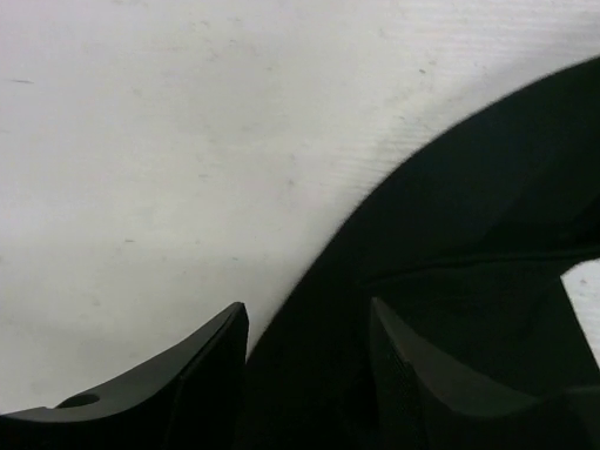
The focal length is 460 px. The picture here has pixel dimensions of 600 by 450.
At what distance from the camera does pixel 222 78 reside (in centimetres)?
22.1

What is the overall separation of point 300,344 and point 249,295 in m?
0.034

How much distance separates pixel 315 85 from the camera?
0.709 feet

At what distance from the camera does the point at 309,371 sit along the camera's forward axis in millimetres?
196

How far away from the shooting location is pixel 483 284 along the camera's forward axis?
0.177 m

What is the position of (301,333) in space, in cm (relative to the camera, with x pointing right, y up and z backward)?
(0.1, -4.7, -20.1)

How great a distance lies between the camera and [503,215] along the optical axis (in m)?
0.173

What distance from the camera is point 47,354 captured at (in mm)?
224

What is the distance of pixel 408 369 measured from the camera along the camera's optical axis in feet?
0.289

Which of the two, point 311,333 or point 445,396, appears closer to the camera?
point 445,396

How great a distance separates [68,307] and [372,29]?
19.4cm

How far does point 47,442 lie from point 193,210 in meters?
0.178

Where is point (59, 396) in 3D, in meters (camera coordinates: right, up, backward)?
(-0.116, -0.083, -0.222)

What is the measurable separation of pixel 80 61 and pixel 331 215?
14.2cm

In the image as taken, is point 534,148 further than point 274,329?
No

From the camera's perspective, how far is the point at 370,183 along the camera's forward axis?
0.693ft

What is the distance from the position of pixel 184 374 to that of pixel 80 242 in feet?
0.524

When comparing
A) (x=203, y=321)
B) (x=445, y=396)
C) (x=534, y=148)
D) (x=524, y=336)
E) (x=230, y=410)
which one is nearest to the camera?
(x=445, y=396)

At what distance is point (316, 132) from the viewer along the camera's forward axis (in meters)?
0.215

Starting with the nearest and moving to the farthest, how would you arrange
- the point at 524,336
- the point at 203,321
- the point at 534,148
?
the point at 534,148 → the point at 524,336 → the point at 203,321

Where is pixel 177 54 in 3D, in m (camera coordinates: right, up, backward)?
(-0.057, 0.080, -0.224)

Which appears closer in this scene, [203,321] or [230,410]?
[230,410]
